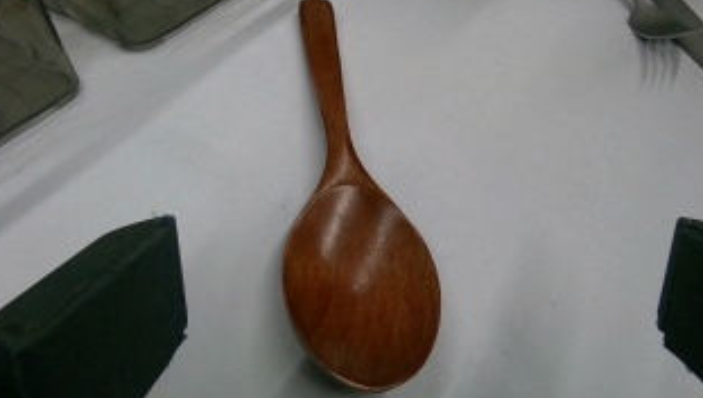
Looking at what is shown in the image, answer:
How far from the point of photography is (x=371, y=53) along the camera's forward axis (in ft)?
0.71

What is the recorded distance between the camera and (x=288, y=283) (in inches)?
5.09

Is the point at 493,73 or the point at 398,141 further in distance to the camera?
the point at 493,73

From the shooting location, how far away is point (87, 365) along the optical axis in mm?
63

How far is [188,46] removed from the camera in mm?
214

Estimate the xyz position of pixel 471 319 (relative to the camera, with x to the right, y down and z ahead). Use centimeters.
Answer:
(3.5, 3.5, 14.0)

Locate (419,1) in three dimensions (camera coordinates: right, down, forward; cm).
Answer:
(3.5, -10.0, 24.6)

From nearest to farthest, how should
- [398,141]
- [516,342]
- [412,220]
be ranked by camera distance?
[516,342] → [412,220] → [398,141]

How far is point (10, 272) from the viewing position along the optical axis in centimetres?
14.5

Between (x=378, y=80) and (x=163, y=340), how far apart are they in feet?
0.49

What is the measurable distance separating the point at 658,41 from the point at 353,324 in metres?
0.21

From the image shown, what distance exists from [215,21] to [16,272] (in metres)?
0.14

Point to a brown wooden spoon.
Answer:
(356, 270)

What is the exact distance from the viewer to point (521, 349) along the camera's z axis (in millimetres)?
134

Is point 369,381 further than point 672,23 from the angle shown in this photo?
No

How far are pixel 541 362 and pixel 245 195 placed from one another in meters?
0.10

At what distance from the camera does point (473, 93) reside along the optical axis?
7.98 inches

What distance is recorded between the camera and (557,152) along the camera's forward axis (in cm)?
18.3
